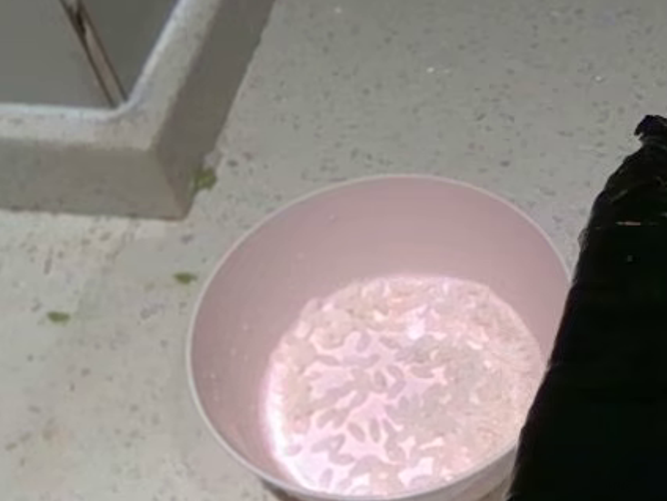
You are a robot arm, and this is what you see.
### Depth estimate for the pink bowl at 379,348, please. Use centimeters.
36.7cm.

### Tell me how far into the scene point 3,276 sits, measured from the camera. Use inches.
16.7in.

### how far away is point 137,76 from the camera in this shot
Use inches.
16.4in.

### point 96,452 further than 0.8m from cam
No.

